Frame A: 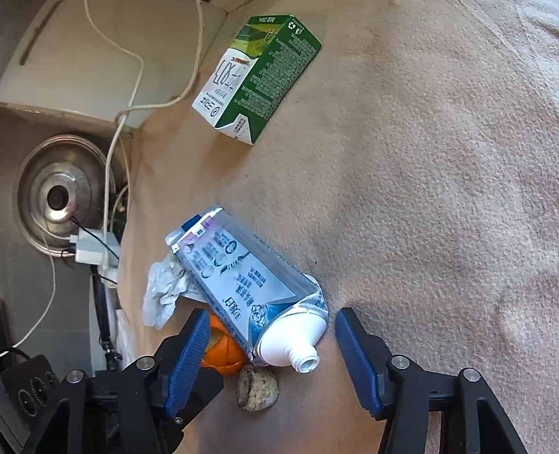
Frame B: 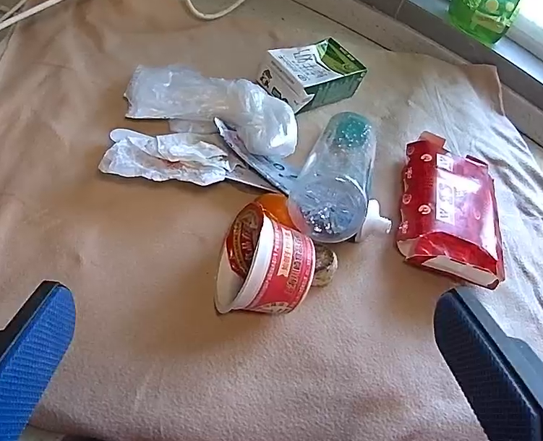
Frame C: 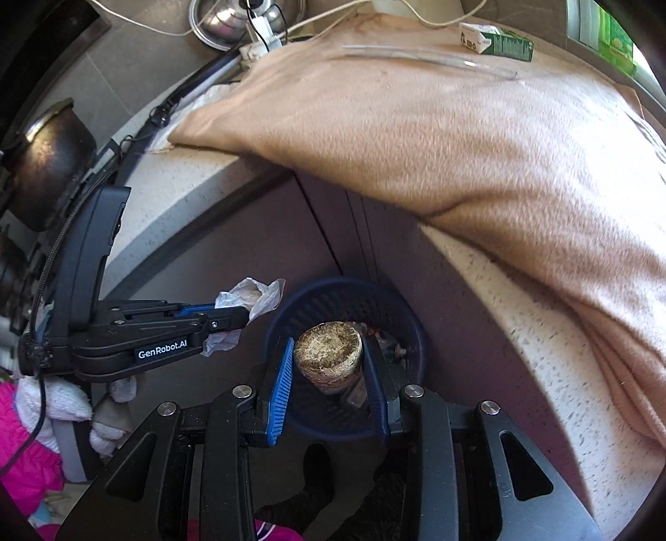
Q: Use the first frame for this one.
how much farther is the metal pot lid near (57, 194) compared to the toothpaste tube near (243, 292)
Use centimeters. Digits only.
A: 27.7
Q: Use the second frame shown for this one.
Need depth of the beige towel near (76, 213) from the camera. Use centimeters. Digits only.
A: 30.6
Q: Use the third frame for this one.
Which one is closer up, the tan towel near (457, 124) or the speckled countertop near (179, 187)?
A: tan towel
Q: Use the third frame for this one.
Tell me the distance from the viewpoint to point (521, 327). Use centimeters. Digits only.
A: 8.9
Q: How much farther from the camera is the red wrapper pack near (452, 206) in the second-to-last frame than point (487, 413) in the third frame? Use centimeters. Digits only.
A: 30.3
